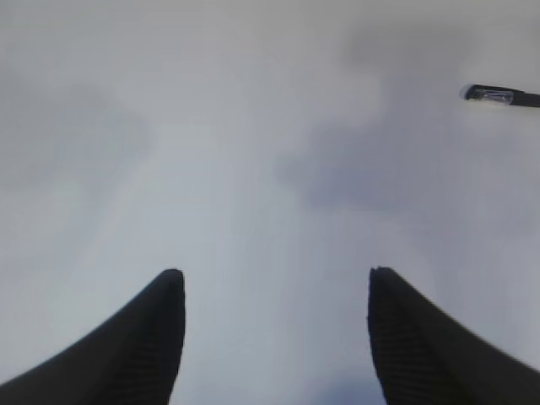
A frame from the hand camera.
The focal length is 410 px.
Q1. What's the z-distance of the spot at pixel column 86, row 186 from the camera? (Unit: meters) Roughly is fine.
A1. 0.30 meters

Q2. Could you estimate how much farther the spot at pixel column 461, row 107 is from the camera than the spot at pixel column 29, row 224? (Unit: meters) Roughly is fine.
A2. 0.05 meters

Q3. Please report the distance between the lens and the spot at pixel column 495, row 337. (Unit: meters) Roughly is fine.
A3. 0.33 meters

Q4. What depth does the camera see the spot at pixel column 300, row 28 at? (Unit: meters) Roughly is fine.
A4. 0.32 meters

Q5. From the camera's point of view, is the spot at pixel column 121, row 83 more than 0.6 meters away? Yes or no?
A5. No

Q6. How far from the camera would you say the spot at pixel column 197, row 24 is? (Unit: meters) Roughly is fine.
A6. 0.31 meters

